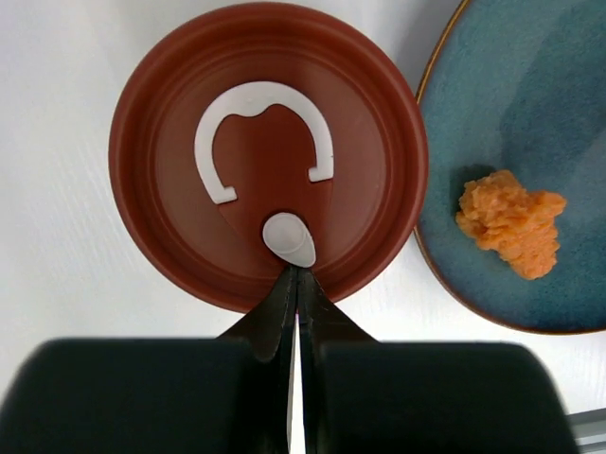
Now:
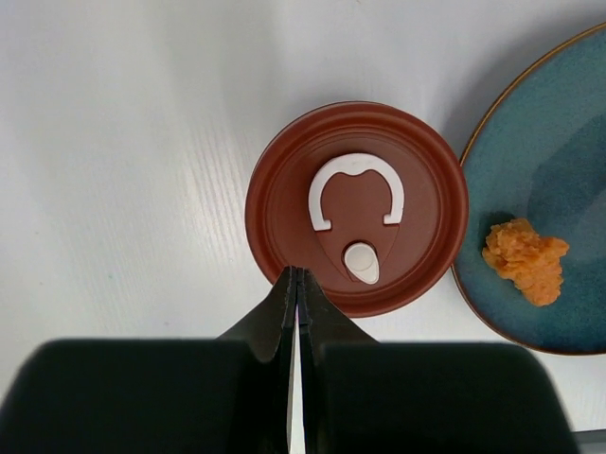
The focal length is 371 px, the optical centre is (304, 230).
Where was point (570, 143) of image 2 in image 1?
[562, 65]
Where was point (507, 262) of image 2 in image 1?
[488, 228]
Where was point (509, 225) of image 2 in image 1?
[488, 180]
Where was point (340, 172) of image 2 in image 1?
[232, 114]
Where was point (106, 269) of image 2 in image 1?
out of view
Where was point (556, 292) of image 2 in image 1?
[551, 261]
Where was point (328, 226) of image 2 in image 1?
[231, 195]
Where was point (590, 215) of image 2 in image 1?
[589, 160]
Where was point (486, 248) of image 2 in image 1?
[460, 212]
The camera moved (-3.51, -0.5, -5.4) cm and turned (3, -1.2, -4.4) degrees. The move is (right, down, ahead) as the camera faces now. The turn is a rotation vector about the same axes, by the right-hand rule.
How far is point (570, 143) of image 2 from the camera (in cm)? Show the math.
In image 1: (562, 65)
Lens distortion: small
Without the rotation = (562, 65) rotated by (-3, 1.2, 4.4) degrees = (579, 106)
Shift in y = 106 - 143 = -37 px
Pixels from centre = 106 - 230 = -124 px
Depth = (focal length * move down - pixels from centre * move ahead) / shift = (371 * (-0.5) - (-124) * (-5.4)) / (-37) = (-185.5 - 669.6) / (-37) = -855.1 / (-37) = 23.1 cm
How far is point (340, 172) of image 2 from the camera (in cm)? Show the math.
In image 1: (232, 114)
Lens distortion: small
Without the rotation = (232, 114) rotated by (-3, 1.2, 4.4) degrees = (249, 131)
Shift in x = 249 - 340 = -91 px
Pixels from centre = 249 - 304 = -55 px
Depth = (focal length * move right - pixels from centre * move ahead) / shift = (371 * (-3.51) - (-55) * (-5.4)) / (-91) = (-1302.21 - 297) / (-91) = -1599.21 / (-91) = 17.6 cm
